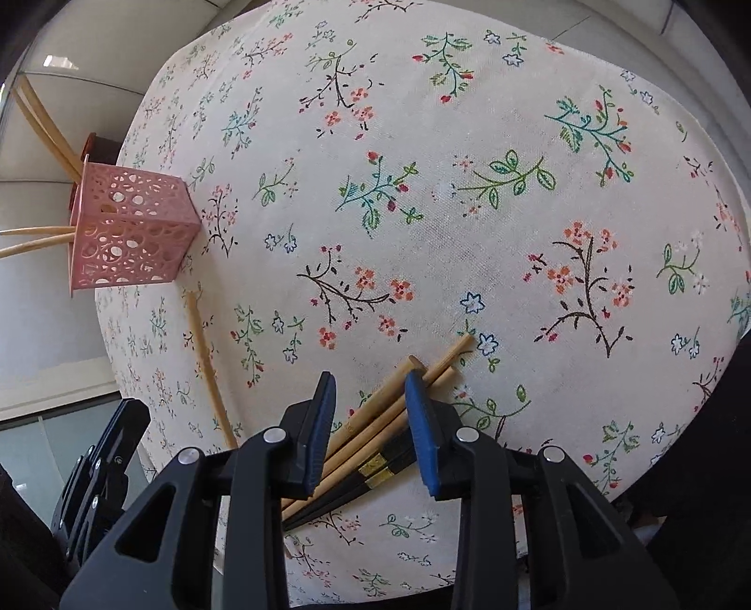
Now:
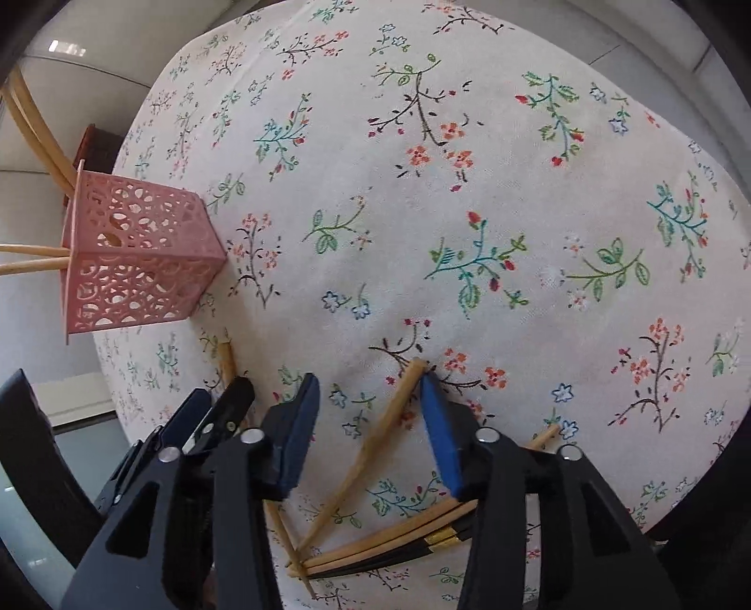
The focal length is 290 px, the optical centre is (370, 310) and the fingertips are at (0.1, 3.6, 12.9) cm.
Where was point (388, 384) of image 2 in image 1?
[313, 305]
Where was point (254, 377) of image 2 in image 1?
[217, 320]
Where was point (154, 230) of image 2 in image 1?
[143, 204]
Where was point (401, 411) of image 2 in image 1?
[324, 332]
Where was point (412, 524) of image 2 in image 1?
[345, 449]
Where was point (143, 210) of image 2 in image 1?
[136, 190]
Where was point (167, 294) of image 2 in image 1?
[154, 257]
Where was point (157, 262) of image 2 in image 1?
[144, 226]
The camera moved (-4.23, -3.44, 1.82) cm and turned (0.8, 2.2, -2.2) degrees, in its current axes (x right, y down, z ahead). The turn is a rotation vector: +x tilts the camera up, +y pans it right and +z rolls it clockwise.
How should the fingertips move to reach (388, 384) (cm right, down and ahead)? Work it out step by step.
Match in image 1: (313, 305)
Lens distortion: small
Corrected for the turn = (313, 305) rotated by (-0.8, -2.2, 2.2) degrees = (302, 307)
Shift in x = 302 − 388 = -86 px
Pixels from centre = 302 − 370 = -68 px
Depth = (focal length × move right − pixels from centre × move ahead) / shift = (290 × (-4.23) − (-68) × 1.82) / (-86) = (-1226.7 − (-123.76)) / (-86) = -1102.94 / (-86) = 12.8 cm
Right of the camera = (x − centre x) × depth / focal length = (388 − 370) × 12.8 / 290 = 0.8 cm
Down from the camera = (y − centre y) × depth / focal length = (384 − 310) × 12.8 / 290 = 3.3 cm
Offset = (right, down, depth) − fingertips = (0.8, 3.3, 12.8) − (0.1, 3.6, 12.9) = (0.7, -0.3, -0.1) cm
Between the fingers? yes
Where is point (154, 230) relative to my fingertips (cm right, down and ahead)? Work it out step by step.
Match in image 1: (143, 204)
Lens distortion: too large to triangulate
Depth ≈ 11.8 cm
Right of the camera ≈ -11.5 cm
Down from the camera ≈ -4.2 cm
Offset = (right, down, depth) − fingertips = (-11.5, -4.2, 11.8) − (0.1, 3.6, 12.9) = (-11.6, -7.8, -1.1) cm
Between the fingers? no
